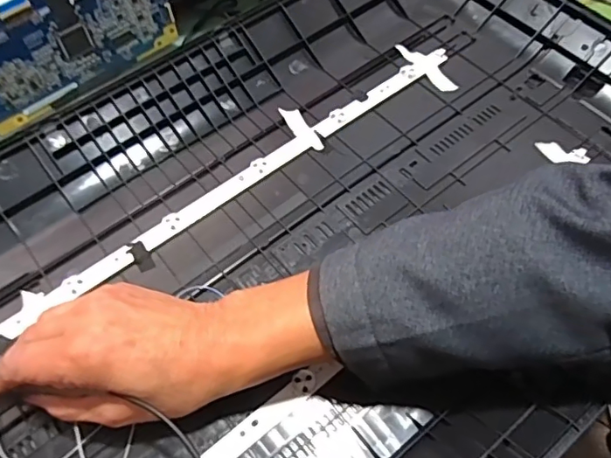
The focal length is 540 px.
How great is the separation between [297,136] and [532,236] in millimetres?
238

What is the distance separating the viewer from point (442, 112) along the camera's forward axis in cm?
48.7

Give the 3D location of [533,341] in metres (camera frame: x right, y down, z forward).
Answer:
(0.117, 0.058, 0.283)

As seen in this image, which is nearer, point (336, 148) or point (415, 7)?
point (336, 148)

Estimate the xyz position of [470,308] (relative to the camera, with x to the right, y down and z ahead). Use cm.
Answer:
(8.5, 4.1, 28.4)

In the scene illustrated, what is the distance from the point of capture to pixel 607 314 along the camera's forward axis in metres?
0.268

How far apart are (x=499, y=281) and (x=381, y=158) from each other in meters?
0.201

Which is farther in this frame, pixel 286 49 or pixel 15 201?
pixel 286 49

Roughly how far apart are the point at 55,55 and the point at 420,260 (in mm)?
374

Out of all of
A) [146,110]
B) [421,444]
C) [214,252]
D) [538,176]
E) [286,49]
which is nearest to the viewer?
[538,176]

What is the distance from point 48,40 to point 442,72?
0.352m

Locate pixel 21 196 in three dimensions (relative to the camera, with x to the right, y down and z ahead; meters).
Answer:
(-0.224, -0.026, 0.419)

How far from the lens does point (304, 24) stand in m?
0.516

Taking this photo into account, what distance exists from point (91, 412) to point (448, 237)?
0.227 meters

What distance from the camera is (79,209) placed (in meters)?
0.429

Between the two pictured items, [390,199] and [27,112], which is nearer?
[390,199]

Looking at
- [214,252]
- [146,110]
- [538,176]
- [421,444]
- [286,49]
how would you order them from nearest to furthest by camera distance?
[538,176]
[421,444]
[214,252]
[146,110]
[286,49]

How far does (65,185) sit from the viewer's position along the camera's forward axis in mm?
430

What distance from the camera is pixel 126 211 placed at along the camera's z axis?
0.432m

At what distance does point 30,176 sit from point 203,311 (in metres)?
0.202

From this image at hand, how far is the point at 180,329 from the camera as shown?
0.315 metres

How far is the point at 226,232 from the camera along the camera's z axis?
419 mm

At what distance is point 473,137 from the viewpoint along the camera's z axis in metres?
0.470
